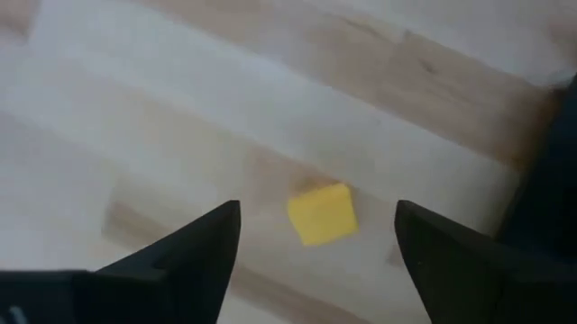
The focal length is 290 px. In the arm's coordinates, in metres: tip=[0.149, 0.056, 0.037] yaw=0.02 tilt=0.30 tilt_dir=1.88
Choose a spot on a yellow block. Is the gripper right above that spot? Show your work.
Yellow block: pixel (321, 214)
Going straight down, the gripper lands at: (319, 193)
Gap right in the image: about 0.002 m
Gap up in the image: about -0.011 m
Image right, in the arm's axes = (cos(yaw), sin(yaw)) = (cos(0.02), sin(0.02)) = (1.000, 0.020)
Image up, in the arm's axes = (-sin(yaw), cos(yaw)) = (-0.020, 1.000)
Move = gap right * image right + gap up * image up = 0.002 * (1.000, 0.020) + (-0.011) * (-0.020, 1.000) = (0.002, -0.011) m
Goal = tip + move = (0.149, 0.056) + (0.002, -0.011) = (0.151, 0.045) m
Distance to move = sqrt(0.002^2 + (-0.011)^2) = 0.011 m
Lined up (within 0.02 m)? 0.011 < 0.02, so yes
